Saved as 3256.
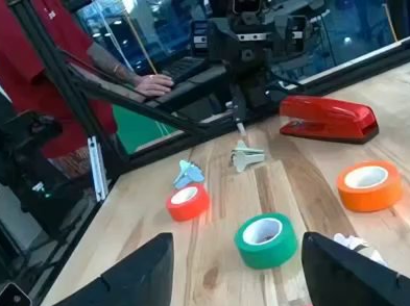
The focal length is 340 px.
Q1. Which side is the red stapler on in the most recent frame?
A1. right

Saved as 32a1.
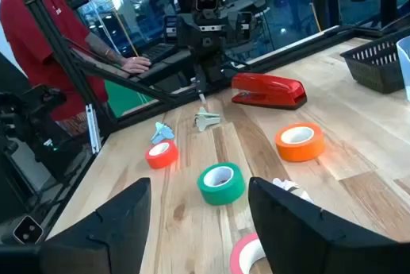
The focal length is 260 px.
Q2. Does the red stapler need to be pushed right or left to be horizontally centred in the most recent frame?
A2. left

